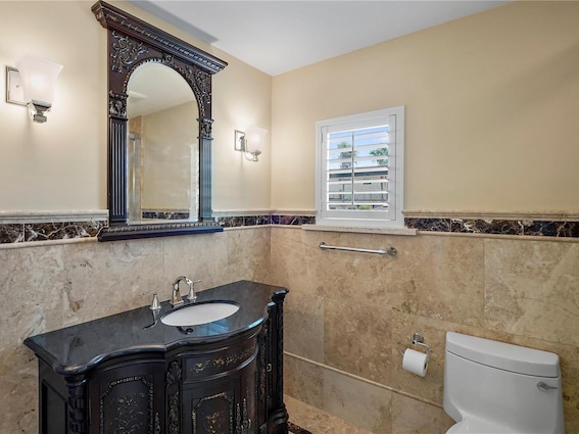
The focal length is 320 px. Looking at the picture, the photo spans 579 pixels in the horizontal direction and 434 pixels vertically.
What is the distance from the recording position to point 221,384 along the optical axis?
1.47m

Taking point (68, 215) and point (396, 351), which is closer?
point (68, 215)

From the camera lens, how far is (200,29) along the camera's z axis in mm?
1989

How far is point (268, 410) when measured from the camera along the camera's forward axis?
1977 mm

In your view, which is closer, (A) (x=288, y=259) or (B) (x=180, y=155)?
(B) (x=180, y=155)

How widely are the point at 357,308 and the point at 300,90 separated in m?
1.68

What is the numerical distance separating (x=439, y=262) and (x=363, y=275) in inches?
19.4

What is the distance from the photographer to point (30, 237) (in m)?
1.38

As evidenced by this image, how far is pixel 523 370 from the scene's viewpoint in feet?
5.10

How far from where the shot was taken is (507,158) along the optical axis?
5.70 ft

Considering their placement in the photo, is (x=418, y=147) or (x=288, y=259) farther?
(x=288, y=259)

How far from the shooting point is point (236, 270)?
236 cm

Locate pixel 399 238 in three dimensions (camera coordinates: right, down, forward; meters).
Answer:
(0.70, 0.13, 2.06)

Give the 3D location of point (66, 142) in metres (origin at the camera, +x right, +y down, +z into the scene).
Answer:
(-1.03, -0.35, 1.49)

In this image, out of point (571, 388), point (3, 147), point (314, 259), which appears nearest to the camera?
point (3, 147)

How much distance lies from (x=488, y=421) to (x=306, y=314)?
1.24 m

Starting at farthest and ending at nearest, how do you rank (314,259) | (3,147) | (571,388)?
(314,259)
(571,388)
(3,147)

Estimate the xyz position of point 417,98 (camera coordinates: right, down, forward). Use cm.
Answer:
(78, -73, 200)

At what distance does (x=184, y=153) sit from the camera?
2049mm

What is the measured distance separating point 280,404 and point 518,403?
1296mm

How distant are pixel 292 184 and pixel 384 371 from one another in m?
1.47

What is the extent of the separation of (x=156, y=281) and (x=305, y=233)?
1.11m

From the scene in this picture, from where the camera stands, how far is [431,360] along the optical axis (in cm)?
194
